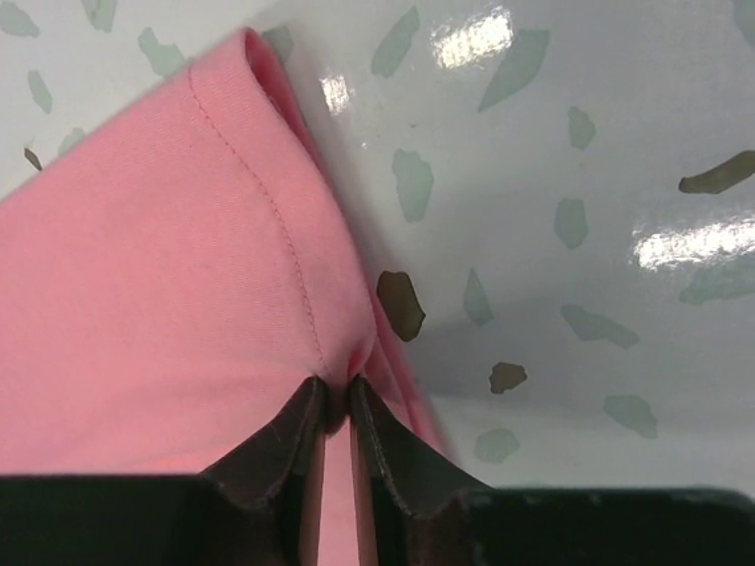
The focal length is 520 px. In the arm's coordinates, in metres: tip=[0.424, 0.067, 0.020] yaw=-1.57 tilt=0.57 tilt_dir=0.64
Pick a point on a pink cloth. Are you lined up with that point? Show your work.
Pink cloth: pixel (125, 319)
Spot straight below the gripper: (336, 389)
Error right in the image ≈ -0.075 m
Error up in the image ≈ 0.010 m
Image right, in the arm's axes = (cos(yaw), sin(yaw)) = (cos(-1.57), sin(-1.57)) = (0.001, -1.000)
Image up, in the arm's axes = (-sin(yaw), cos(yaw)) = (1.000, 0.001)
Move = error right × image right + error up × image up = -0.075 × (0.001, -1.000) + 0.010 × (1.000, 0.001) = (0.010, 0.075) m
Target = tip + move = (0.424, 0.067) + (0.010, 0.075) = (0.434, 0.142) m
Length of the move = √(0.010² + 0.075²) = 0.076 m
Lined up (within 0.02 m)? 0.076 ≥ 0.02, so no
